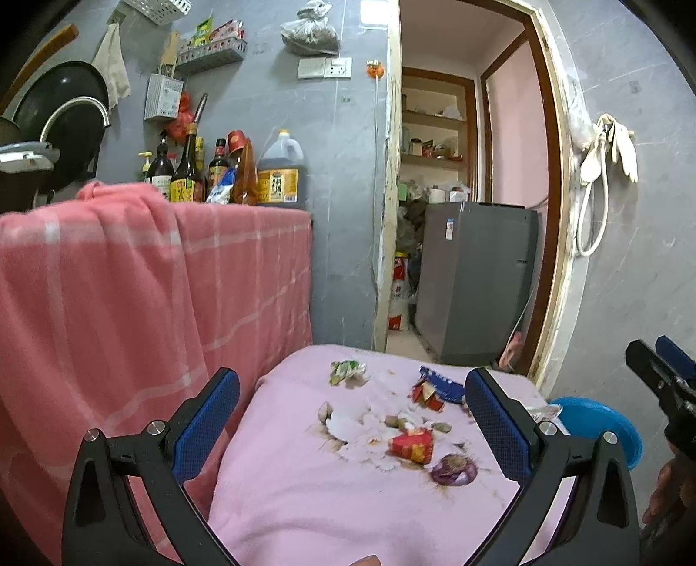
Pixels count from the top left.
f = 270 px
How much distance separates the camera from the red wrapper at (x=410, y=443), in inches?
about 9.3 in
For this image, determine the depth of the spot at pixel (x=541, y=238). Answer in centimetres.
about 106.8 cm
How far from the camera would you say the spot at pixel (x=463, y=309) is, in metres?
about 1.200 m
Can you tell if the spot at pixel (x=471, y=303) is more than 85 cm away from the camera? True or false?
true
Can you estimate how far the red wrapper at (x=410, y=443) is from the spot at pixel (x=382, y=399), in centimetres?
about 9.7 cm
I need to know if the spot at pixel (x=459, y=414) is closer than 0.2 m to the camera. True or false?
false
